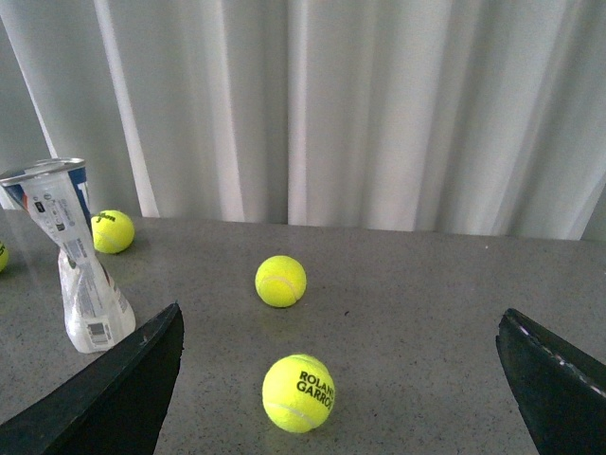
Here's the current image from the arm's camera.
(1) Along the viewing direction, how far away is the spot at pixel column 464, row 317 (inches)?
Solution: Roughly 19.5 in from the viewpoint.
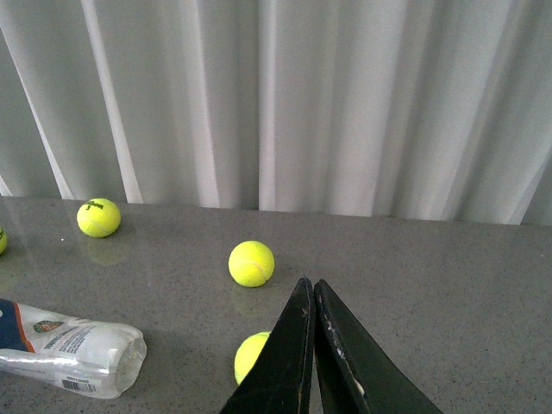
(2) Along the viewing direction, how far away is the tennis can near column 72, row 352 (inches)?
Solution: Roughly 13.1 in from the viewpoint.
